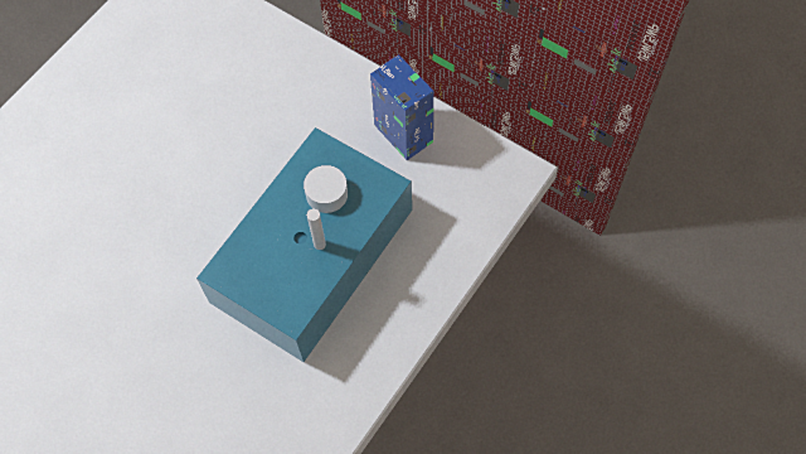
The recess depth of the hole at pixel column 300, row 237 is 0.006 meters.
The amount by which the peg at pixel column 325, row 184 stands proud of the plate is 0.022 meters.
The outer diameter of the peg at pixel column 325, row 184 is 0.042 meters.
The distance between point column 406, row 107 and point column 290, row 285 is 0.214 meters.
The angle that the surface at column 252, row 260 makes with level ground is 0°.
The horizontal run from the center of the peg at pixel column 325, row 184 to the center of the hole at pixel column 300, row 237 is 0.055 meters.
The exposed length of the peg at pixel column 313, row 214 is 0.066 meters.
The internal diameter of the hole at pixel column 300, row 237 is 0.013 meters.
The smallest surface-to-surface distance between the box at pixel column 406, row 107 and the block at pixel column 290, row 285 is 0.048 meters.
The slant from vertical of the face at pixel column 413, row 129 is 0°.
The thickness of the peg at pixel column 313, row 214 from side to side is 0.012 meters.
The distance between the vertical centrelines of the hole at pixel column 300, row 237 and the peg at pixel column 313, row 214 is 0.021 meters.
